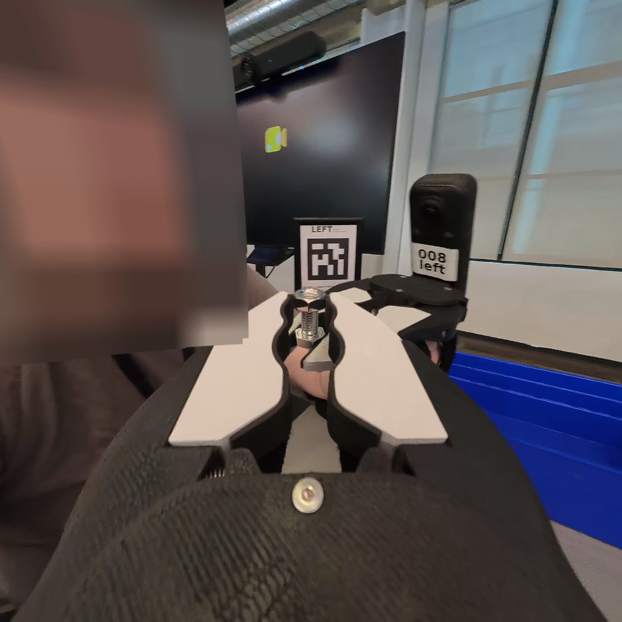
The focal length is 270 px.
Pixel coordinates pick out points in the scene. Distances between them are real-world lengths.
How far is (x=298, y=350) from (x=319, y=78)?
5.190ft

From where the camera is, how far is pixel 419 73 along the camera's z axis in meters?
2.346

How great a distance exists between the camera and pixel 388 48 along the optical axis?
1.191 metres

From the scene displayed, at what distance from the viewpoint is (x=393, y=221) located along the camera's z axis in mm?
2578

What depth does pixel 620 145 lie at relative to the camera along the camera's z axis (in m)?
1.897

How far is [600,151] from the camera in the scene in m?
1.956

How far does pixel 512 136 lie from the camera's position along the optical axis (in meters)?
2.190

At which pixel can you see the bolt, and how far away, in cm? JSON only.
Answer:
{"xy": [308, 318], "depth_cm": 14.7}

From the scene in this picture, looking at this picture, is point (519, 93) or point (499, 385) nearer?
point (499, 385)

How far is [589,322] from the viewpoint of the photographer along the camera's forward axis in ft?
7.067

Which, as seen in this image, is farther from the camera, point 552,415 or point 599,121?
point 599,121

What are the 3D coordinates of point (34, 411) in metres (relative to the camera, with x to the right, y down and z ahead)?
(-0.245, 0.090, 0.237)

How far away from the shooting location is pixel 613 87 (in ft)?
6.069

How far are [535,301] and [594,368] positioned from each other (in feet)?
2.133

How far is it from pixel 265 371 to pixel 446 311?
0.152 meters

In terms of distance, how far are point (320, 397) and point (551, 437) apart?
1.248 ft

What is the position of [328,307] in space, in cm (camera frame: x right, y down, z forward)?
(0.8, -0.1, 12.2)

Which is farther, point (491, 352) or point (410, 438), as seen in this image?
point (491, 352)
